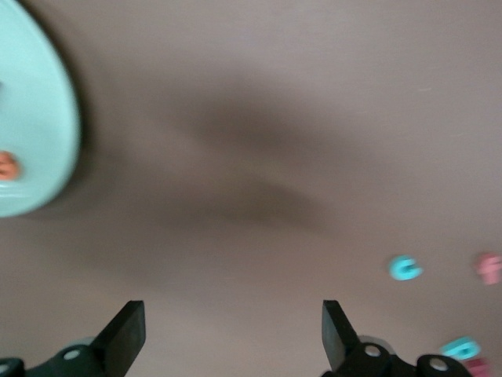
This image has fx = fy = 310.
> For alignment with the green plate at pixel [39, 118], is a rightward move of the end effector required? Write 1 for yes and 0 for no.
0
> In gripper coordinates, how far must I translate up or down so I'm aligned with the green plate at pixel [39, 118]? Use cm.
11 cm up
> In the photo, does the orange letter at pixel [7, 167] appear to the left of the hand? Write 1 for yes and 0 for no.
1
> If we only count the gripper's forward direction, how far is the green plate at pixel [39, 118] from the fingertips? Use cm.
9 cm
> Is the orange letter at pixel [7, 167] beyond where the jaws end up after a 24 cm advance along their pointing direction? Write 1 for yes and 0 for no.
0
